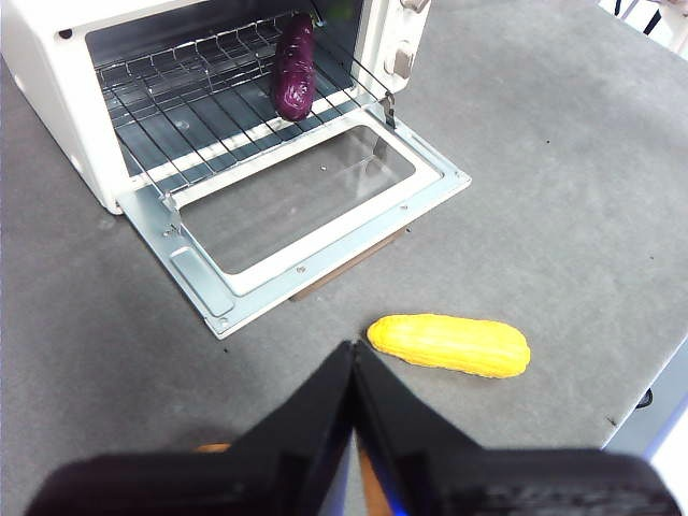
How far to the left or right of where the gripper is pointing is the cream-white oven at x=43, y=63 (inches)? 7.9 in to the left
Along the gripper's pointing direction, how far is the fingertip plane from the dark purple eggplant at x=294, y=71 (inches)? approx. 15.9 in
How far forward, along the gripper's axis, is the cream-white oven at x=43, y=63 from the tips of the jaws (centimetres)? approx. 23.7 cm
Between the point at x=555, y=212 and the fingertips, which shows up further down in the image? the fingertips
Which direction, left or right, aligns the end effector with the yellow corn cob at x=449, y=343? right
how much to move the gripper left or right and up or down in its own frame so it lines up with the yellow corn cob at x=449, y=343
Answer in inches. 3.0 in to the right / 5.1 in down
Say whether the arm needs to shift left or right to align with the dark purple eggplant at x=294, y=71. left
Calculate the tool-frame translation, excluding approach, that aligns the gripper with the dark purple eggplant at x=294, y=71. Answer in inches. 2.3 in to the left / 3.0 in up
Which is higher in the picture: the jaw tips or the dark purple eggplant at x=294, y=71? the dark purple eggplant at x=294, y=71
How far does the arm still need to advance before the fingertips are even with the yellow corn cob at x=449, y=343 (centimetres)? approx. 23.8 cm
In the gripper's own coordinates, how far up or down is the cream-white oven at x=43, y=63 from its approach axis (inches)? 3.1 in up
